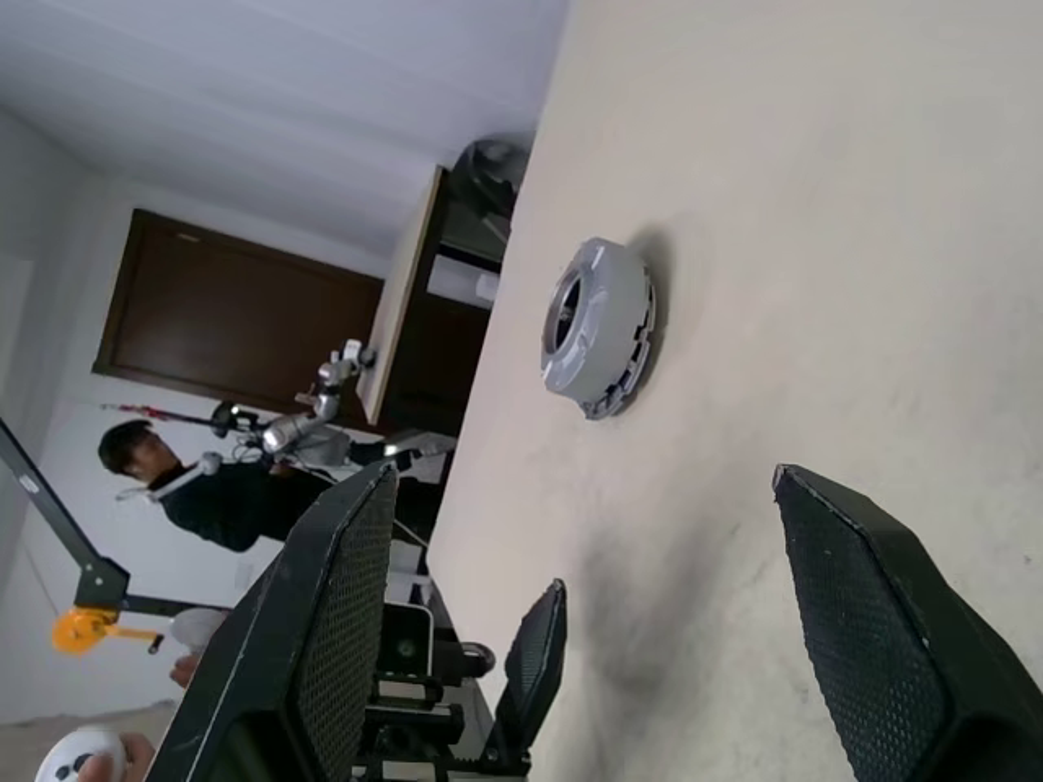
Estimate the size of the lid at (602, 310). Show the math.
True size ~ 9.5 cm
Endpoints: (583, 410), (616, 243)
Size in the image = sqrt((616 - 583)**2 + (410 - 243)**2) = 170 px
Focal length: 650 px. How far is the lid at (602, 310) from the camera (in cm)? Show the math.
Depth = focal length * true size / size in the image = 650 * 9.5 / 170 = 36.3 cm
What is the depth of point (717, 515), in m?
0.251
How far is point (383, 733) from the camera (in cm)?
21.7
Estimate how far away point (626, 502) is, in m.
0.321
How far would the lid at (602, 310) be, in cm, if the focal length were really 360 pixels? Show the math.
Depth = focal length * true size / size in the image = 360 * 9.5 / 170 = 20.1 cm
